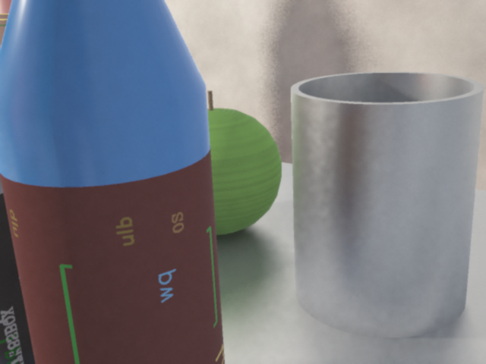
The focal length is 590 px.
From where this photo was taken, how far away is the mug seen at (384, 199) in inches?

8.1 inches

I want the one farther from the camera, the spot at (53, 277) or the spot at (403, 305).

the spot at (403, 305)

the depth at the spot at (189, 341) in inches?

5.6 inches

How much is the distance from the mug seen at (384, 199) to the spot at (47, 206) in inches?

4.7 inches

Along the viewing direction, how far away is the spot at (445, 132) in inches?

7.8 inches

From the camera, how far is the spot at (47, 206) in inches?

4.9 inches

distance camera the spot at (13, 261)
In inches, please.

6.7 inches

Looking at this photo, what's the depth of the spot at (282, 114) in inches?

23.7 inches

